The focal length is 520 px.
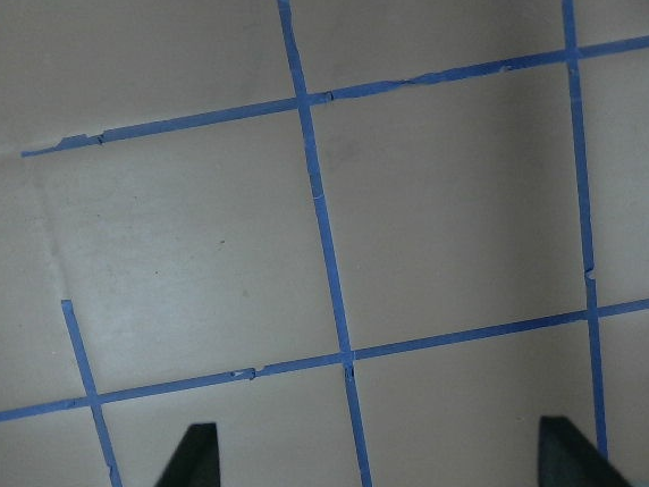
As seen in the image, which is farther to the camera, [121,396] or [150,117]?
[121,396]

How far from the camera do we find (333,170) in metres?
0.47

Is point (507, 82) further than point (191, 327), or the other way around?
point (191, 327)

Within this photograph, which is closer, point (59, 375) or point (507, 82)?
point (507, 82)

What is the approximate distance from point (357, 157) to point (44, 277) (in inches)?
12.08

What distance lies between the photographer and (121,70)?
453 millimetres

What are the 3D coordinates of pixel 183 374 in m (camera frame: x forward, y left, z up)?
(0.508, 0.135, -0.125)

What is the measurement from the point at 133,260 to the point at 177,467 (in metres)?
0.39

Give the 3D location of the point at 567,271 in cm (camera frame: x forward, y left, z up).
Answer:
(48.9, -23.0, -2.7)

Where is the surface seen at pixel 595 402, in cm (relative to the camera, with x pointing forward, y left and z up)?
(51.6, -27.0, -15.9)

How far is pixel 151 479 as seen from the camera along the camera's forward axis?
0.53 metres

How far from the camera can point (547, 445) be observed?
0.450 feet

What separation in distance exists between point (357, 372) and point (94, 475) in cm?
28.2

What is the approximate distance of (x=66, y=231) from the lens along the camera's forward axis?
1.574 feet

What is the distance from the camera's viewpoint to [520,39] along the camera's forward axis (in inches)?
17.63

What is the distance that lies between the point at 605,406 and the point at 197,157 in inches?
18.24

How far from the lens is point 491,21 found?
445mm

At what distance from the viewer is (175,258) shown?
485 millimetres

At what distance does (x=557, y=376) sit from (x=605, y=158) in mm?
214

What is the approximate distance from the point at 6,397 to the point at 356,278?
35.5 centimetres

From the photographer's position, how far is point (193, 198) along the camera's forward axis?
0.47m
